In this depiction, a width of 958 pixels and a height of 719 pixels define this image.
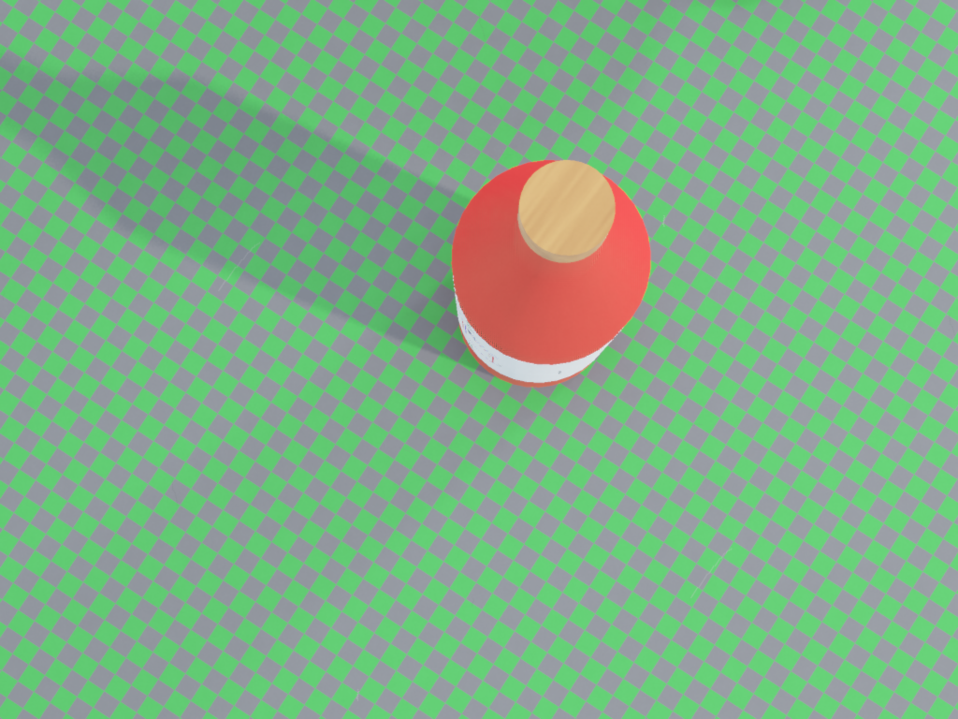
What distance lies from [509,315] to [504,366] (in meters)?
0.115

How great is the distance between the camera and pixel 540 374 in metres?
0.715

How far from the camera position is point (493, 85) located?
82.3cm

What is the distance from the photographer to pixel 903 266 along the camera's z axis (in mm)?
816

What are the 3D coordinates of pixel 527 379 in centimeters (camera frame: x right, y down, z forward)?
(2.2, 0.9, 75.7)

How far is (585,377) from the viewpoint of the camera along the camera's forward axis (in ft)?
2.664

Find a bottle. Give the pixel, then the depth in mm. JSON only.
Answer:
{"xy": [547, 271], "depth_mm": 554}

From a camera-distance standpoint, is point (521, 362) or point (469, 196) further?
point (469, 196)

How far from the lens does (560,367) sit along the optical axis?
683mm

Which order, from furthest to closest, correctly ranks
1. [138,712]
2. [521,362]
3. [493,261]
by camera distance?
1. [138,712]
2. [521,362]
3. [493,261]

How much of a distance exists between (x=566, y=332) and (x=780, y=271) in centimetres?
24.0

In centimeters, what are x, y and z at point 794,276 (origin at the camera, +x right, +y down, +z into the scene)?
(15.6, -4.1, 81.6)

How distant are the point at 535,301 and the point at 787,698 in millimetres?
308

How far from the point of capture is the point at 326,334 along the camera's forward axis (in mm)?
814

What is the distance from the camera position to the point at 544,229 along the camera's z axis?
51.4 cm

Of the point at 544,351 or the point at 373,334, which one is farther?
the point at 373,334

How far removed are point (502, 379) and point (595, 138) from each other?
129mm

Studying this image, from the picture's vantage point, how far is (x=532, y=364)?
0.665 meters
